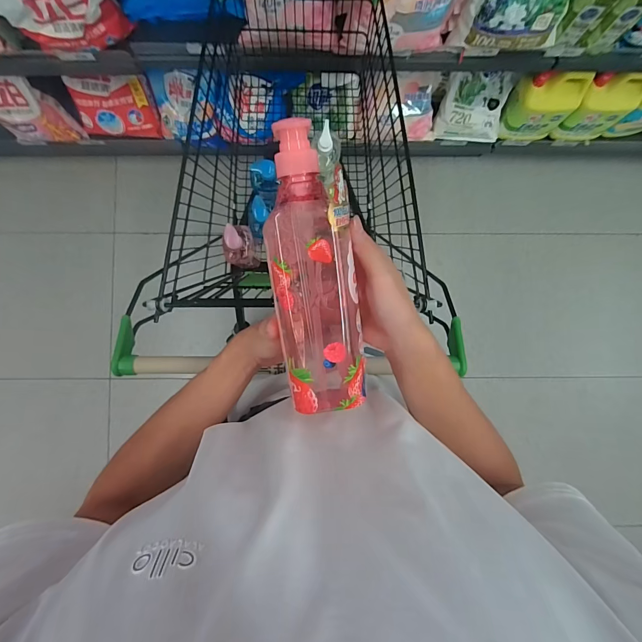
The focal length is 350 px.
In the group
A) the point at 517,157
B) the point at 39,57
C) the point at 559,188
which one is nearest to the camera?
the point at 39,57

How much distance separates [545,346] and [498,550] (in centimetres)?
158.9

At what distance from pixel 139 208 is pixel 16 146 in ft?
1.709

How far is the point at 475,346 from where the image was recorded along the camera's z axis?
1460 millimetres

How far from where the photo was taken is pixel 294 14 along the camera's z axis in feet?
2.808

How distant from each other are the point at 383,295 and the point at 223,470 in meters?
0.191

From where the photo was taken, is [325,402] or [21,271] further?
[21,271]

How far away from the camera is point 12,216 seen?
4.952ft

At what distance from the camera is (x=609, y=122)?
1303mm

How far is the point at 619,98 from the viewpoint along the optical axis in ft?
3.966

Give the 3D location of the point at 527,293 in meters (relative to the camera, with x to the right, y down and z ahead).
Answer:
(0.874, -0.115, 1.489)

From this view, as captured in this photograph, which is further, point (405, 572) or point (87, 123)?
point (87, 123)

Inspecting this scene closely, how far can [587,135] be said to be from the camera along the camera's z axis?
1373 mm

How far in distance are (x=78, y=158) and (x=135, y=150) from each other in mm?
259

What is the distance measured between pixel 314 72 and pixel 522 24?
1.803ft

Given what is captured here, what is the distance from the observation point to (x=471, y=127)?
1.302m

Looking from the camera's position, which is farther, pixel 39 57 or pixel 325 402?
pixel 39 57

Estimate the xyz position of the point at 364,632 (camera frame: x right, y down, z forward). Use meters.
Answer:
(0.020, 0.144, 0.162)

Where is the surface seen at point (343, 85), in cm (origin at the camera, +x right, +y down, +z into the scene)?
(6.6, -69.9, 104.1)

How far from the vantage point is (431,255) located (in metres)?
1.479

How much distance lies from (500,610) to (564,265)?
1.610 m

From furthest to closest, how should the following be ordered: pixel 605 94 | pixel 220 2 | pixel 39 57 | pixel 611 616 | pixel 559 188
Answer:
1. pixel 559 188
2. pixel 605 94
3. pixel 39 57
4. pixel 220 2
5. pixel 611 616

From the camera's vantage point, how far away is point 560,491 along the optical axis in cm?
31.9
